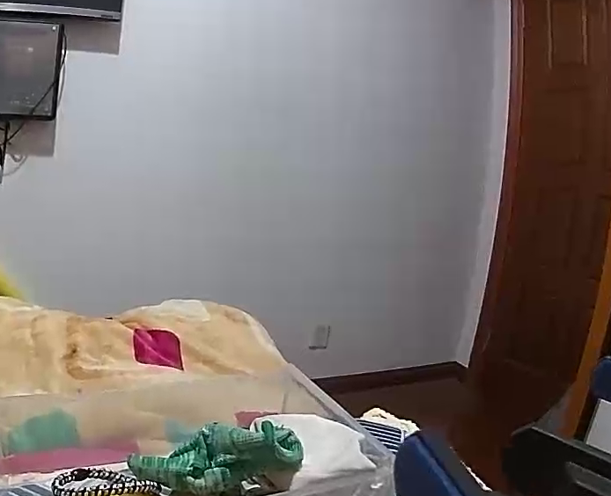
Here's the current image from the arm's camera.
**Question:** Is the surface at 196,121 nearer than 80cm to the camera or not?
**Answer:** No

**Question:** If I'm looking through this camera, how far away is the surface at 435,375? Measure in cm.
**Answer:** 252.5

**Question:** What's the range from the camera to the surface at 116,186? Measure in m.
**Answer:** 1.572

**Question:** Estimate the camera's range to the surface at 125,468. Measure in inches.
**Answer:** 12.0

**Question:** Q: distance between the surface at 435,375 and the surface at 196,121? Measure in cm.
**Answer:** 164.1

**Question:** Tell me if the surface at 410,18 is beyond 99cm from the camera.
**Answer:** Yes

